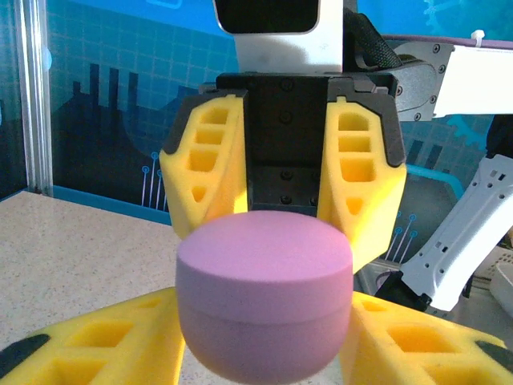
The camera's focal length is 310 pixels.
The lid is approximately 3.9 centimetres in width.
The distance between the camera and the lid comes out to 6.4 centimetres.
